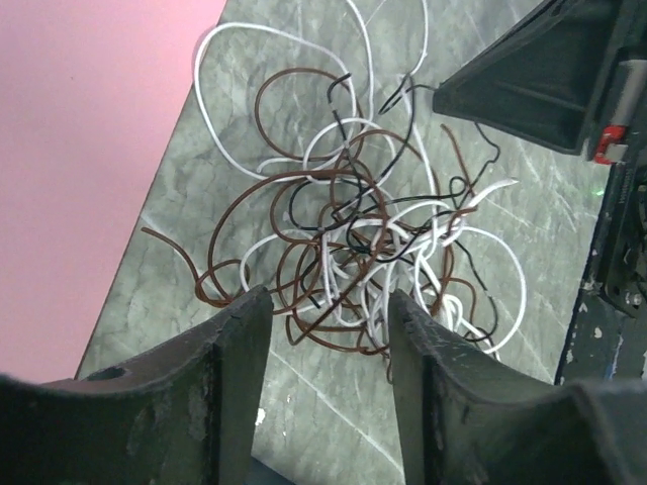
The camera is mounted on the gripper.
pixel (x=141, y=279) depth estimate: 7 inches
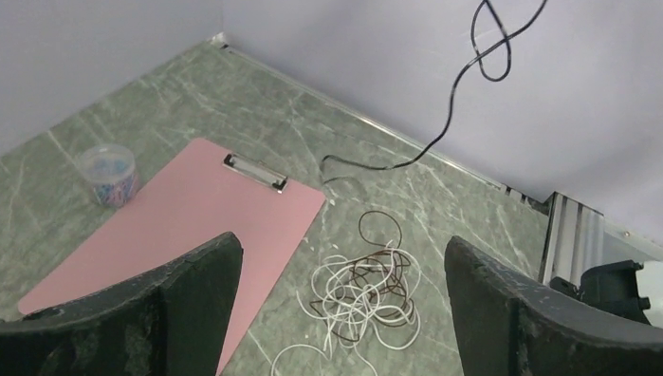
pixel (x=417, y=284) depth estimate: 21 inches
